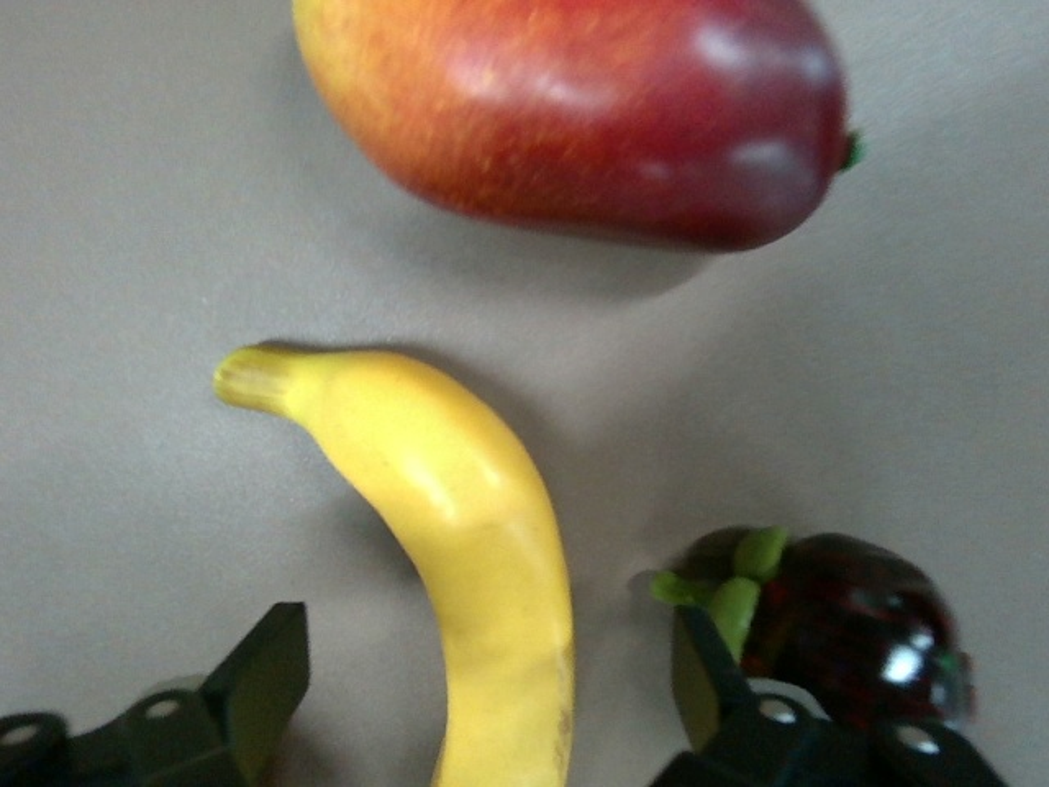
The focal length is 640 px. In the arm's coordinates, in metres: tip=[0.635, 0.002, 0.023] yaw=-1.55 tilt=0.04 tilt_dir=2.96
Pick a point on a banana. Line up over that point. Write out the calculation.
Banana: pixel (459, 543)
Spot straight below the gripper: (489, 640)
Error right in the image ≈ -0.006 m
Error up in the image ≈ 0.030 m
Image right, in the arm's axes = (cos(yaw), sin(yaw)) = (cos(-1.55), sin(-1.55)) = (0.021, -1.000)
Image up, in the arm's axes = (-sin(yaw), cos(yaw)) = (1.000, 0.021)
Move = error right * image right + error up * image up = -0.006 * (0.021, -1.000) + 0.030 * (1.000, 0.021) = (0.030, 0.007) m
New position = tip + move = (0.635, 0.002) + (0.030, 0.007) = (0.665, 0.009) m
Length of the move = sqrt(0.030^2 + 0.007^2) = 0.031 m
Lined up before the move (within 0.02 m)? 0.031 >= 0.02, so no
